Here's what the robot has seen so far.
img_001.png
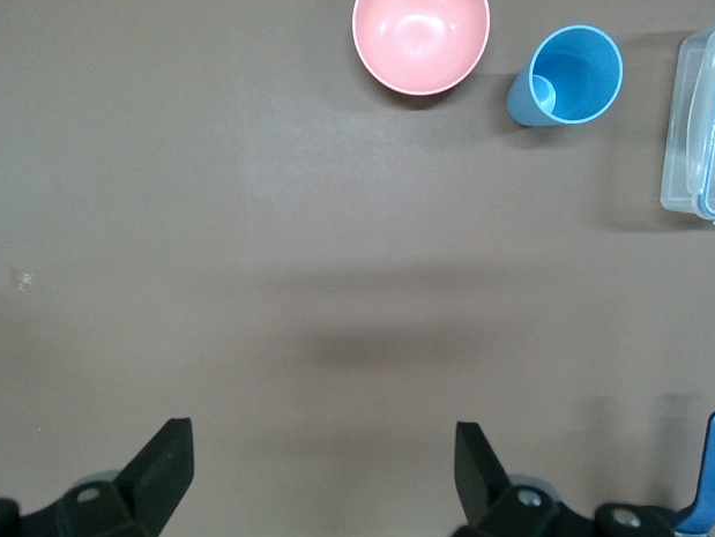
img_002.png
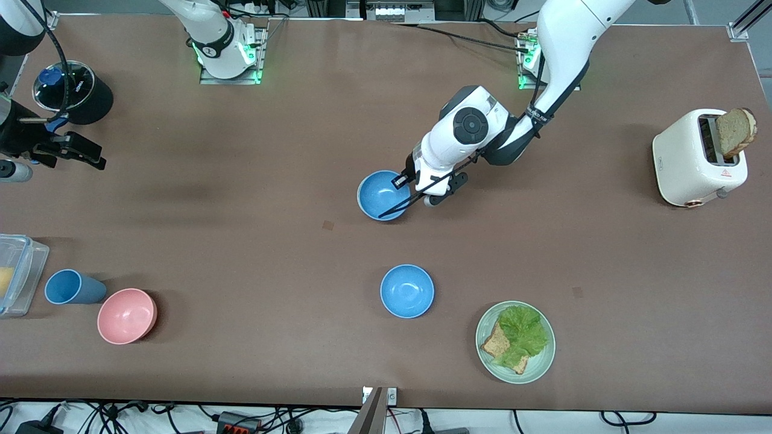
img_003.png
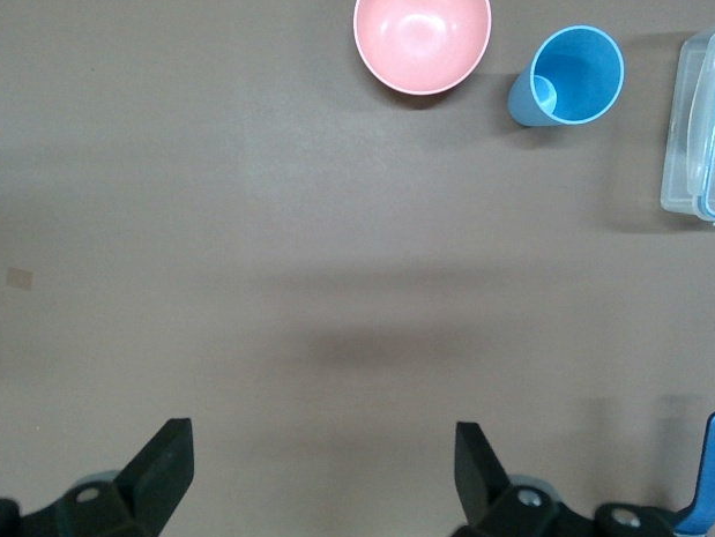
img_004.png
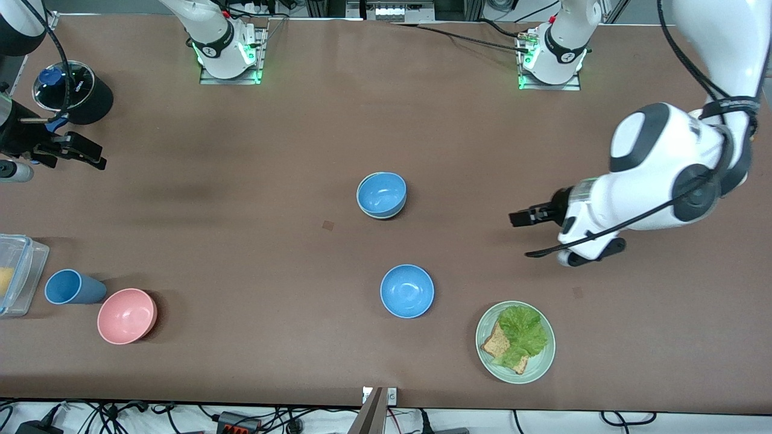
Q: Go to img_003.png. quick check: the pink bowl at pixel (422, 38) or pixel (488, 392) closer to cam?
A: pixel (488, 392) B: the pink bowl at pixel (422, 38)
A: B
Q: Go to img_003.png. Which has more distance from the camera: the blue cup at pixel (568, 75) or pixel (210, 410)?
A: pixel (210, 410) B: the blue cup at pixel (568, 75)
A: A
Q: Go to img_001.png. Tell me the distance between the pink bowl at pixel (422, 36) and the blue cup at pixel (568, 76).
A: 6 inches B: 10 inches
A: A
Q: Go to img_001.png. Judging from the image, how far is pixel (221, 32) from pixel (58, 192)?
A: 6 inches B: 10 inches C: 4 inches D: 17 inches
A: B
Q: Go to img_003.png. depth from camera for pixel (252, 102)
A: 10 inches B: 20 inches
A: B
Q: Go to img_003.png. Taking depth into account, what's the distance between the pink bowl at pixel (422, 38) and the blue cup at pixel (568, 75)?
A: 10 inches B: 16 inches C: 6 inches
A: C
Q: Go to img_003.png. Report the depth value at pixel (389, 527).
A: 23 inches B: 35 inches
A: A
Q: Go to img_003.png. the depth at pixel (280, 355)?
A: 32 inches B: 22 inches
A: B
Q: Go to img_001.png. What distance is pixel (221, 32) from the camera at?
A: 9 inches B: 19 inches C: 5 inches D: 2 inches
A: B
